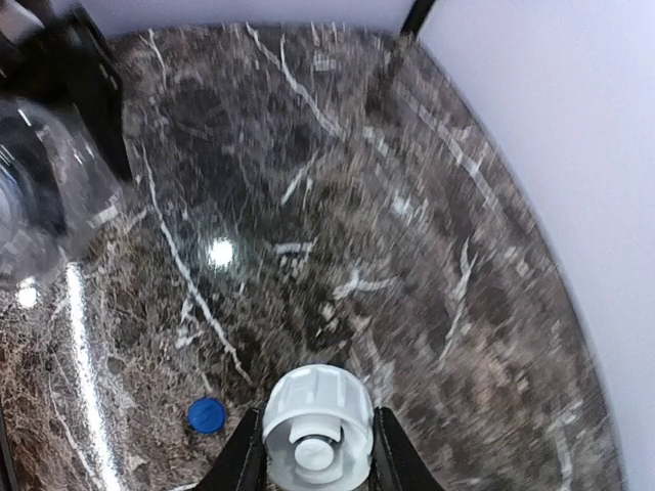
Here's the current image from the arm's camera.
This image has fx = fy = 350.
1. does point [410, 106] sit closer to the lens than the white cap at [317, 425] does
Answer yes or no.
No
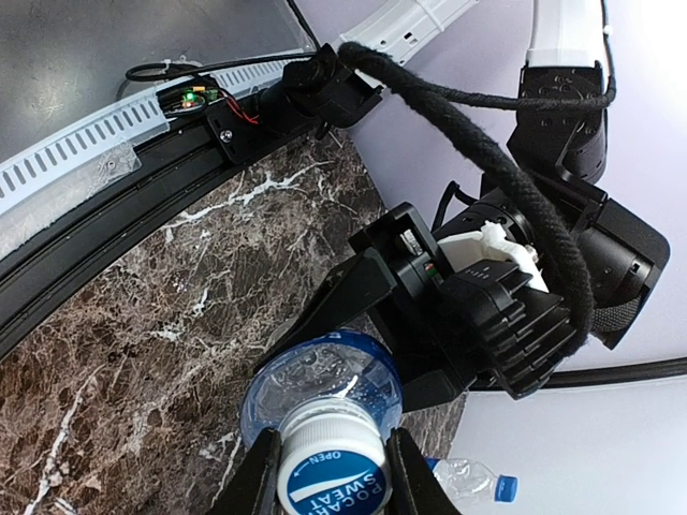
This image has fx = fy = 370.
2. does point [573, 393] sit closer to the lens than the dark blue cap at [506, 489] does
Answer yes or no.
No
